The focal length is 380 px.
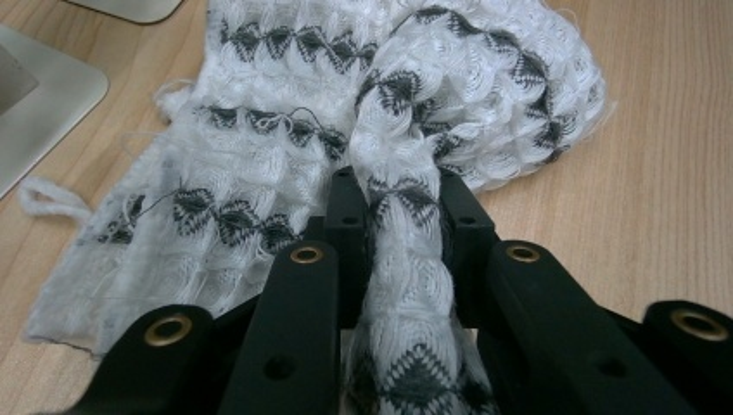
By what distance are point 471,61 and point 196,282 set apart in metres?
0.071

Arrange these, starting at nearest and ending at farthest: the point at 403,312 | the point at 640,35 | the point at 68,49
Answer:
1. the point at 403,312
2. the point at 68,49
3. the point at 640,35

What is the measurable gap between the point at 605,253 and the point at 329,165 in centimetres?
8.8

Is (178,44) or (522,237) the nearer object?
(522,237)

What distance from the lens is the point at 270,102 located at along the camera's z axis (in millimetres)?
94

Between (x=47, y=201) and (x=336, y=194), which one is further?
(x=47, y=201)

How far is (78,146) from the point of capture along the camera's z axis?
11.6 centimetres

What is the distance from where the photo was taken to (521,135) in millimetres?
87

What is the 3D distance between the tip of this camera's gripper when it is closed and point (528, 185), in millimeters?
44

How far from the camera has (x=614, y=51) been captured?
147 millimetres

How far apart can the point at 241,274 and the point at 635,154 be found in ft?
0.434

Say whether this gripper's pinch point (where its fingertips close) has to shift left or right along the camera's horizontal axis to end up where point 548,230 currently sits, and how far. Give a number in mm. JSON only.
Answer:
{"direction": "right", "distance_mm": 45}

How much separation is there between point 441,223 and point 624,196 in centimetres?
9.3

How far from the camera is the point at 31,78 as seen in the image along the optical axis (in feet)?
0.404

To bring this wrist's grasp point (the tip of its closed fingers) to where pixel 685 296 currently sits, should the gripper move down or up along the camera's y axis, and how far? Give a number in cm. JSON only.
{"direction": "down", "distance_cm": 1.9}

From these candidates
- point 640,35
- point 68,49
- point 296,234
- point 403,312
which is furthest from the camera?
point 640,35

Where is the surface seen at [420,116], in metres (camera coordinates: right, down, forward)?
(0.012, -0.019, 0.077)

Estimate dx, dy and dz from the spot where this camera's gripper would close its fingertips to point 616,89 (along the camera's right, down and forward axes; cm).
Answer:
(8.4, -5.1, 2.7)

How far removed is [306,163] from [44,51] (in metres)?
0.118

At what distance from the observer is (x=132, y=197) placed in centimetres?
7.1

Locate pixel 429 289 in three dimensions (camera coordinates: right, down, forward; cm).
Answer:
(0.9, 1.1, 5.1)

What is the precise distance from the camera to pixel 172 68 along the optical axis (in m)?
0.130

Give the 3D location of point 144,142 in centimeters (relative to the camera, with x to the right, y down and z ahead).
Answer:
(-6.9, -2.0, 11.7)

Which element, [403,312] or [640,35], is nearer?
[403,312]

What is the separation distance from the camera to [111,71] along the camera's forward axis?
0.128 m

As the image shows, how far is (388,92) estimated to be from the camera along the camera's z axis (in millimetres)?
71

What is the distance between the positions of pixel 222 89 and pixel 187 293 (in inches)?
2.13
